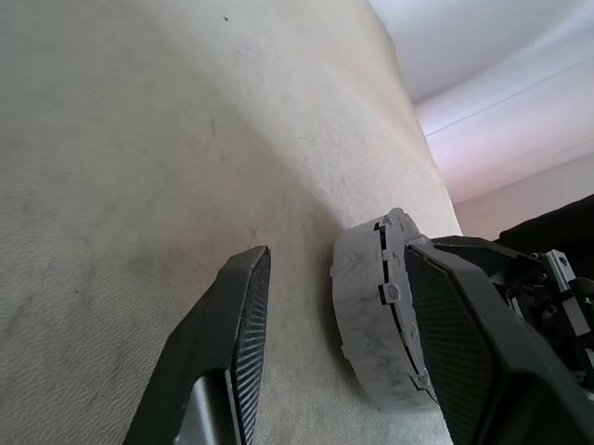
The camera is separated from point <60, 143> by 0.094 m.
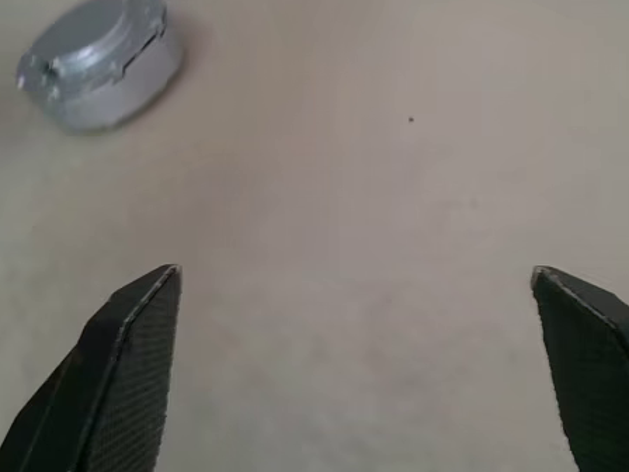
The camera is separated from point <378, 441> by 0.162 m.
